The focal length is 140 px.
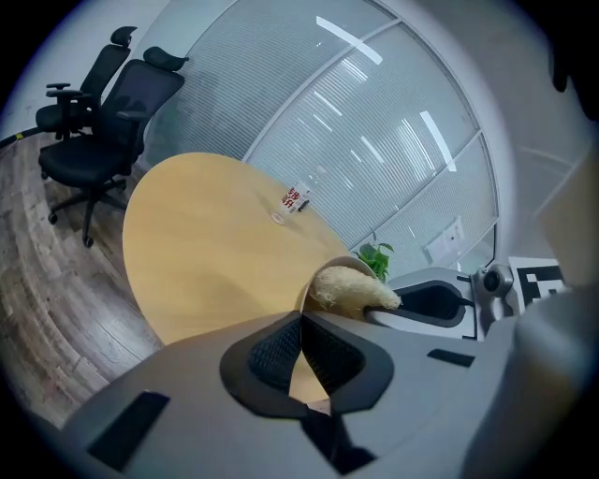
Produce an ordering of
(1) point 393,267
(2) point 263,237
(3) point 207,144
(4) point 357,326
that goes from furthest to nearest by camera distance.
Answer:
(1) point 393,267
(3) point 207,144
(2) point 263,237
(4) point 357,326

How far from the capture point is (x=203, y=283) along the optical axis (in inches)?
7.59

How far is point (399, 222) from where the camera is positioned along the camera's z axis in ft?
3.279

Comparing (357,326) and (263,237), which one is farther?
(263,237)

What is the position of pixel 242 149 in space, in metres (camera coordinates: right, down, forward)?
(-0.400, -0.653, 0.864)

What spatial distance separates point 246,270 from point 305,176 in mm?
322

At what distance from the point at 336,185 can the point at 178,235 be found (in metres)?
0.948

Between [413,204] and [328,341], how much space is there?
1.266 metres

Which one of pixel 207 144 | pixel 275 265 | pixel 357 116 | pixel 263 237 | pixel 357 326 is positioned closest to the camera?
pixel 357 326

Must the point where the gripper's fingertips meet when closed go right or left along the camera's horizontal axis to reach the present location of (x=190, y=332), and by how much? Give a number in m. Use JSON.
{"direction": "left", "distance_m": 0.148}

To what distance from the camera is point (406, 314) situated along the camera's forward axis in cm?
9.5

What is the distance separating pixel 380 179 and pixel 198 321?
115.4cm

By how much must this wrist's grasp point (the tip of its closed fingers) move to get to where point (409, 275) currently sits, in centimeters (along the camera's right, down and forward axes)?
(10.9, -1.6, 1.6)

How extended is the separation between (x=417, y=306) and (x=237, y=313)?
0.244m

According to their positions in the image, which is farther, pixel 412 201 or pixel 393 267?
pixel 393 267

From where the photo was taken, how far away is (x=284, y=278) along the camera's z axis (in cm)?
33.1

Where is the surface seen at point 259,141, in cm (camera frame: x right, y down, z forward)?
(-26.6, -67.1, 82.2)

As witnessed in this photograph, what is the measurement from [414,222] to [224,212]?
1316 mm

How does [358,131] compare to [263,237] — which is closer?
[263,237]

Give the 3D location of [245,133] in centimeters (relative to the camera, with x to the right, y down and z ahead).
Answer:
(-37.1, -74.9, 80.9)

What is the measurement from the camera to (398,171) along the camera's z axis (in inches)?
32.71

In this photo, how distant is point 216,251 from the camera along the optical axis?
0.813ft

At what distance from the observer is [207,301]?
180 mm

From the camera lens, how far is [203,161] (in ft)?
1.332

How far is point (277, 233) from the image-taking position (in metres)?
0.438

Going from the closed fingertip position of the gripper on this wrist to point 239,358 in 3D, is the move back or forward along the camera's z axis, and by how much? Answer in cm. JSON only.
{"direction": "back", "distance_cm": 6.2}

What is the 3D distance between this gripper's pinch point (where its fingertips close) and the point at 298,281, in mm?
253
